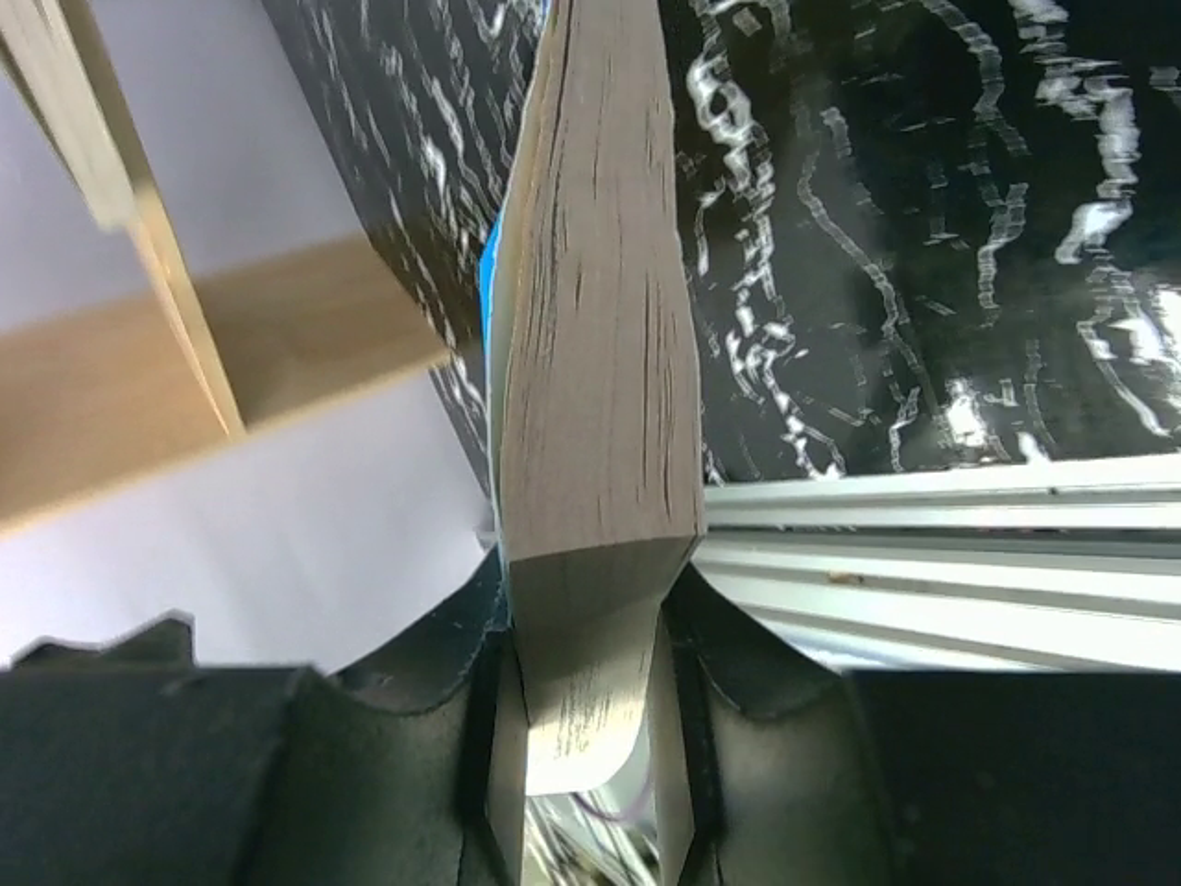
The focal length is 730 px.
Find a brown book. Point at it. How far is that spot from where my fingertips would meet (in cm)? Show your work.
Where the fingertips would meet: pixel (589, 545), depth ≈ 14.9 cm
Brown book: pixel (596, 397), depth ≈ 9.4 cm
Ahead = object depth - fingertip depth = 9.4 - 14.9 = -5.5 cm
Right of the fingertips ≈ 0.2 cm
Down from the fingertips ≈ -2.6 cm
Distance = √(ahead² + right² + down²) = √((-5.5)² + 0.2² + (-2.6)²) = 6.1 cm
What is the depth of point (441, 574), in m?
0.873
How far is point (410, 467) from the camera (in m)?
0.853
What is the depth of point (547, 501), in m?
0.090
